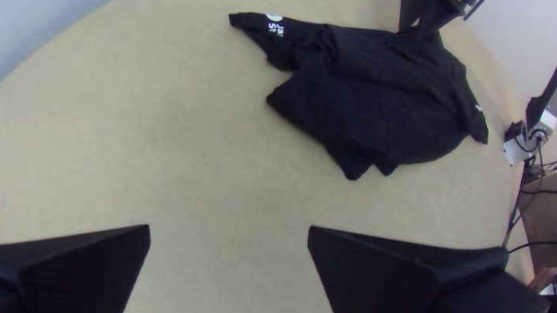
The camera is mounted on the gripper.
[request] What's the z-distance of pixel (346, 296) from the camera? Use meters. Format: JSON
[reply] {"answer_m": 0.078}
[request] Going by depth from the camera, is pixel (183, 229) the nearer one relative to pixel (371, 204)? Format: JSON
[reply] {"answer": true}
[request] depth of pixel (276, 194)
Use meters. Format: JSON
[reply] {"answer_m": 0.284}
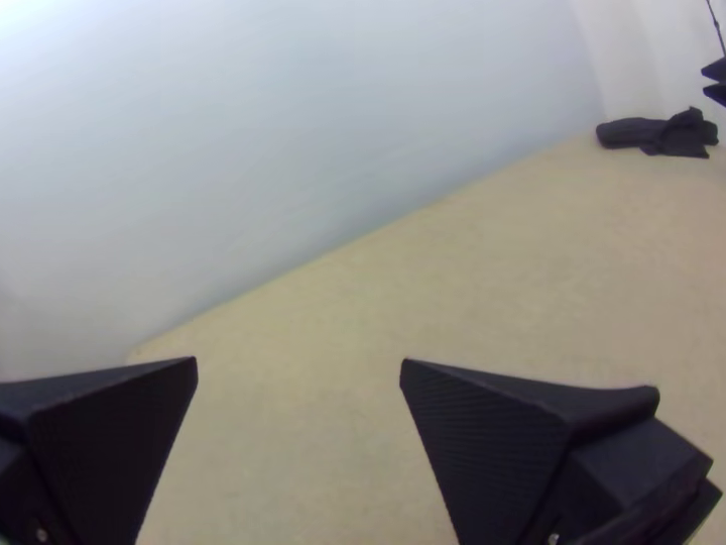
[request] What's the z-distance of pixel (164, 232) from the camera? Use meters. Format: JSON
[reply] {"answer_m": 0.490}
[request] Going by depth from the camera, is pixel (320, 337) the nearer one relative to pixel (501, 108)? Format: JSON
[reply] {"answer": true}
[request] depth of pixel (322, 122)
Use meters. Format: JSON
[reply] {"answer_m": 0.549}
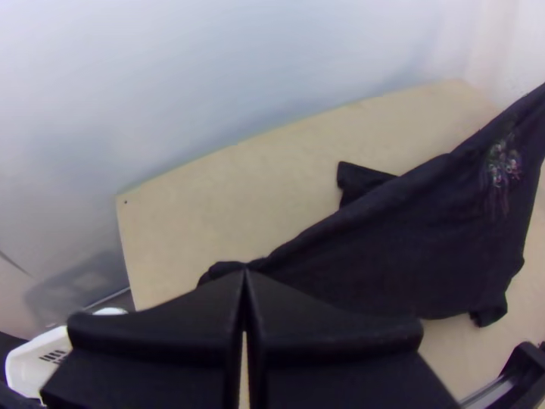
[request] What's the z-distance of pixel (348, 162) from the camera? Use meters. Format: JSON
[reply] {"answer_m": 0.492}
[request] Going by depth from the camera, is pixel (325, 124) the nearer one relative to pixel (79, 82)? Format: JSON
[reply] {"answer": false}
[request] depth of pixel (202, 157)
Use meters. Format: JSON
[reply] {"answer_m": 0.522}
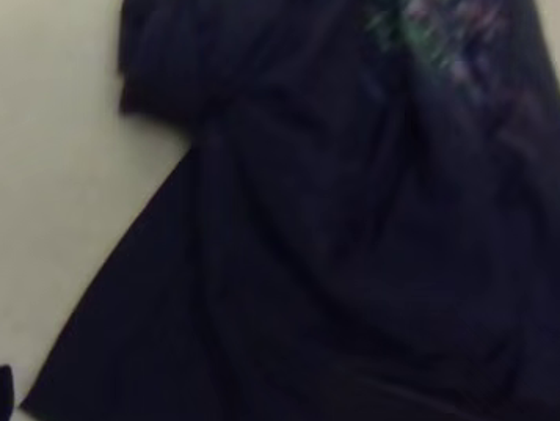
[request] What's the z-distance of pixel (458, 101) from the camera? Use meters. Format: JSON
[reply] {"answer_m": 0.277}
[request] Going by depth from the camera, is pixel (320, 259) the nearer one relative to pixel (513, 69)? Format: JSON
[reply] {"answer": true}
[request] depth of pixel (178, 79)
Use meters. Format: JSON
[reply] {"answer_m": 0.244}
